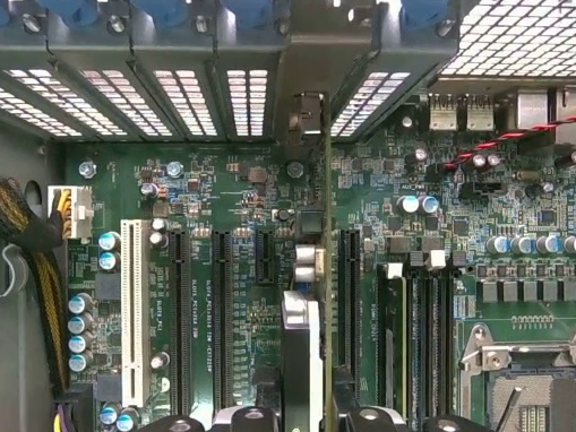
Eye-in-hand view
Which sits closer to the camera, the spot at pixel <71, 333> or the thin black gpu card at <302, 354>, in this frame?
the thin black gpu card at <302, 354>
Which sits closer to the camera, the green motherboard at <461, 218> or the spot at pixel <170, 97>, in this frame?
the spot at pixel <170, 97>
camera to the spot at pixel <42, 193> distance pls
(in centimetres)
about 20.4 cm
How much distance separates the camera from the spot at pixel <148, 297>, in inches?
about 8.4 in
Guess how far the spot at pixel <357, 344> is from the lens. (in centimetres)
about 21.8 cm
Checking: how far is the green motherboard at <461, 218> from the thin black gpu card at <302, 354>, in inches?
about 5.1 in
